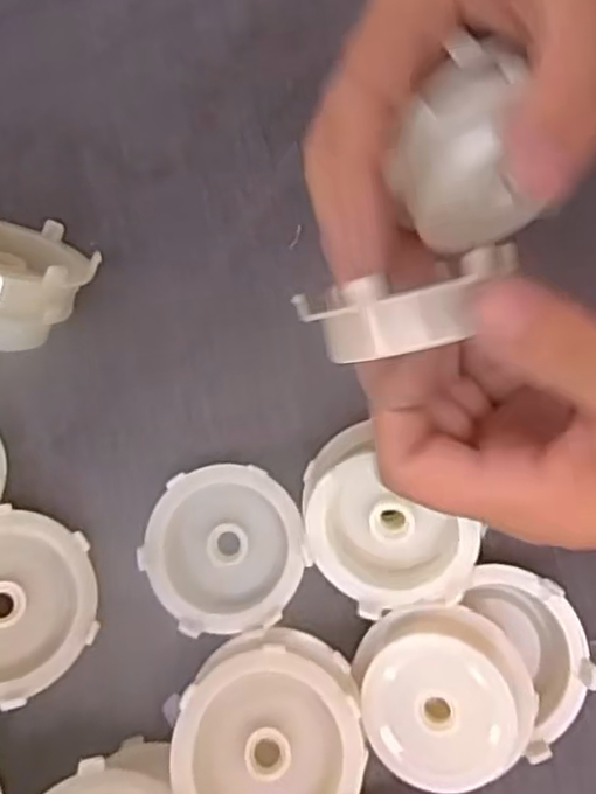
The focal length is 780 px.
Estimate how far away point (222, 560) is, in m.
0.256
